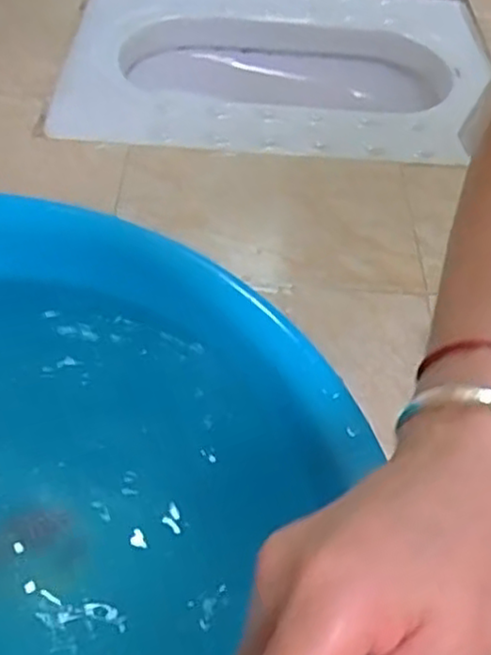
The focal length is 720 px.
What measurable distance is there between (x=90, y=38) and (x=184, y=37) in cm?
15.5

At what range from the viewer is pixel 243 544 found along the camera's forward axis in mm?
394

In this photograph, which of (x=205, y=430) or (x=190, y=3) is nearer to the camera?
(x=205, y=430)

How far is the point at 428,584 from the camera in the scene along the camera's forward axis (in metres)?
0.191

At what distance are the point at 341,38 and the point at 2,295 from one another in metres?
0.765

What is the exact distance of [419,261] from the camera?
2.250 ft

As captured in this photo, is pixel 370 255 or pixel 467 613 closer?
pixel 467 613

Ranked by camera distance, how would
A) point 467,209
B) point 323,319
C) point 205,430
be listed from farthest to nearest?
point 323,319, point 205,430, point 467,209

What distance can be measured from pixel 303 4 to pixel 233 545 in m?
0.874

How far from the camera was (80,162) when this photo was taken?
0.774m

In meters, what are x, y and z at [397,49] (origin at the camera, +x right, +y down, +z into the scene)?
(0.226, -0.412, 1.064)

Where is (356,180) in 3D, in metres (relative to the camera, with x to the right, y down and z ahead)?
(0.121, -0.160, 0.781)

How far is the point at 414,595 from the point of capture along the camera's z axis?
0.621 ft

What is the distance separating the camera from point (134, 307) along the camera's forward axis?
0.446 m

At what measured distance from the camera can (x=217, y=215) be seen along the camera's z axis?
0.722m

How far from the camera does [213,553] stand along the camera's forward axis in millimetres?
395

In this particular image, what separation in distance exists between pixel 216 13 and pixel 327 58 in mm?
170

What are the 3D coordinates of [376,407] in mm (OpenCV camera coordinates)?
(105, 63, 571)

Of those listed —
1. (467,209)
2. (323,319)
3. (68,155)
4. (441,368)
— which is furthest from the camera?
(68,155)

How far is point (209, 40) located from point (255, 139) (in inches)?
10.78

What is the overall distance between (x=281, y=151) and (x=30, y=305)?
1.459 ft

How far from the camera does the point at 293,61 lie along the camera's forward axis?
3.406 ft

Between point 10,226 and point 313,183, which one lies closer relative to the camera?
point 10,226
